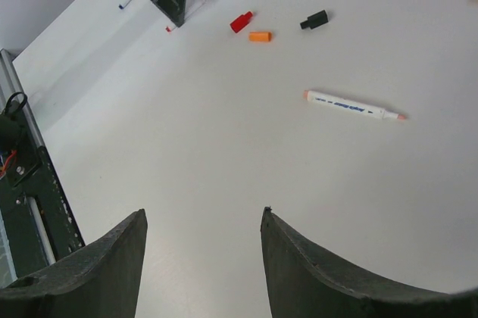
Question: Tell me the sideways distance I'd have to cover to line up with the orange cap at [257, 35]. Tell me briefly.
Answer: Something like 2.8 inches to the right.

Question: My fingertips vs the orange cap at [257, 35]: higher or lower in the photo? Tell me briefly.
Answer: The fingertips are lower in the photo.

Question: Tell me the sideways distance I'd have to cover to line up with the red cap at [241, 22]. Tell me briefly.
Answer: Something like 2.0 inches to the right.

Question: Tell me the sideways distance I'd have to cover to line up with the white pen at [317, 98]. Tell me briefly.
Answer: Something like 5.2 inches to the right.

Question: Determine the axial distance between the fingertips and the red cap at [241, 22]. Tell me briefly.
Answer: Around 15.6 inches to go.

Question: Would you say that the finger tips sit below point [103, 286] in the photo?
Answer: No.

